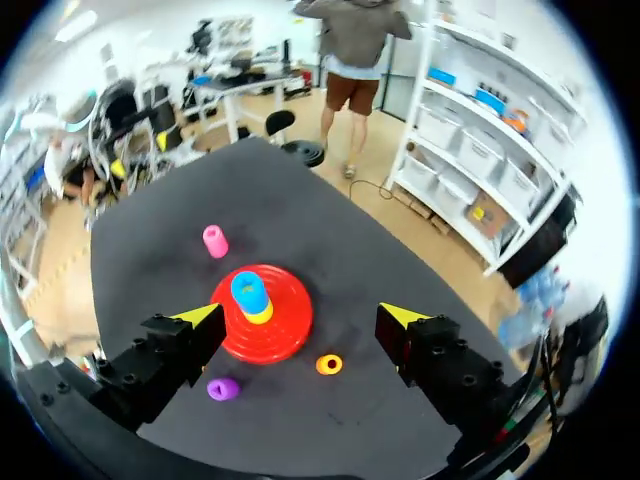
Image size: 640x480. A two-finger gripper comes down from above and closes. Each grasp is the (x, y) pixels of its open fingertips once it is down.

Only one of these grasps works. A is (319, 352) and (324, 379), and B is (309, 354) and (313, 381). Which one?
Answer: A

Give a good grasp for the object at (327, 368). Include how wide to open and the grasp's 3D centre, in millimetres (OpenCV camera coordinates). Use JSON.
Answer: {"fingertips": [[324, 350], [330, 379]], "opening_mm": 50, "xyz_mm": [30, 201, 278]}

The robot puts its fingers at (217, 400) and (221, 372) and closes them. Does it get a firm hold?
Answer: Yes

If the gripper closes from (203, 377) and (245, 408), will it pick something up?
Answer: Yes

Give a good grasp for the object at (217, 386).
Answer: [[220, 372], [231, 404]]

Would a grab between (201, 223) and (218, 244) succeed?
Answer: No

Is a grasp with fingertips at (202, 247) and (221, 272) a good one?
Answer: No

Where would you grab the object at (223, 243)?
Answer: [[203, 250], [229, 236]]

